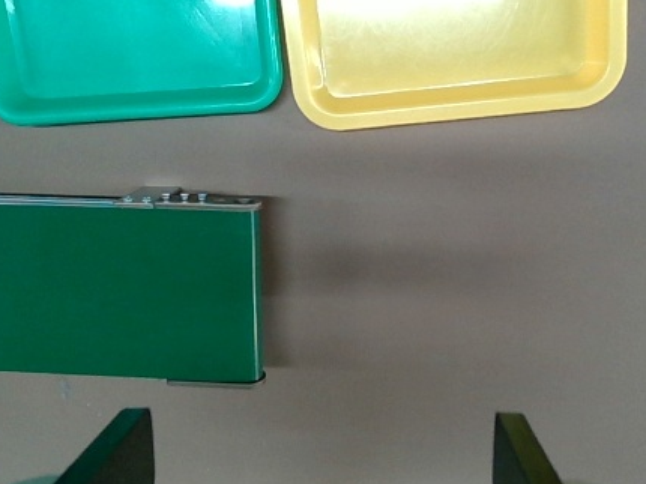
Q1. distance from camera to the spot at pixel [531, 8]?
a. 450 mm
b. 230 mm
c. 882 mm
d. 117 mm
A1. a. 450 mm

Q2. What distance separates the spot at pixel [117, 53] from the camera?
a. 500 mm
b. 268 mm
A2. a. 500 mm

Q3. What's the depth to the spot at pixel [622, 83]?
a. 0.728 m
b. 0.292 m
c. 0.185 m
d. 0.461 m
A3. d. 0.461 m

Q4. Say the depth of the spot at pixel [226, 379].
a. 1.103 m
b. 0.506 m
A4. b. 0.506 m

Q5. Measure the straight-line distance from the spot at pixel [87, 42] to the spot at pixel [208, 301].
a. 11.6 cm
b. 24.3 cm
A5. b. 24.3 cm

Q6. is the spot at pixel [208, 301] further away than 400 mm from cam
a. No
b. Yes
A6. b. Yes

